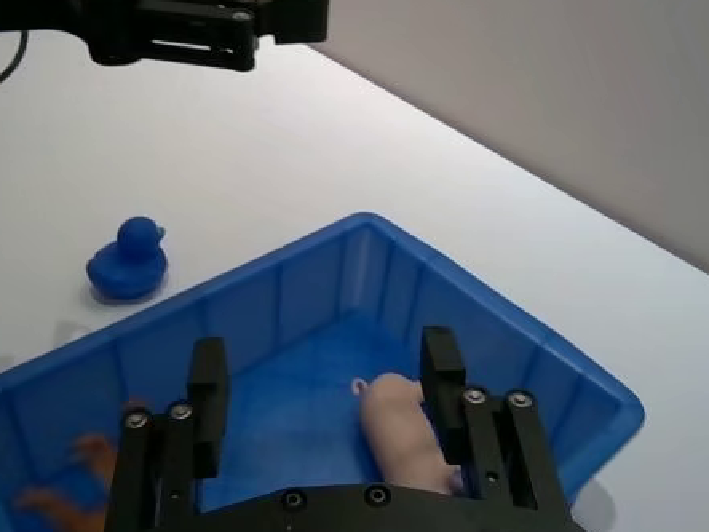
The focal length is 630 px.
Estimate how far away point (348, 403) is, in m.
0.34
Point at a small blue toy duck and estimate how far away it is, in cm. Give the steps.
Location: (128, 262)
Opposite edges: (100, 299), (164, 230)
Apparent size = √((164 - 100)² + (299 - 230)²) = 94 px
Real size ≈ 5.8 cm
Depth = focal length · real size / apparent size = 630 · 5.8 / 94 = 38.9 cm
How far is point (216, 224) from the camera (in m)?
0.48
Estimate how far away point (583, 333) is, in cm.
40.3
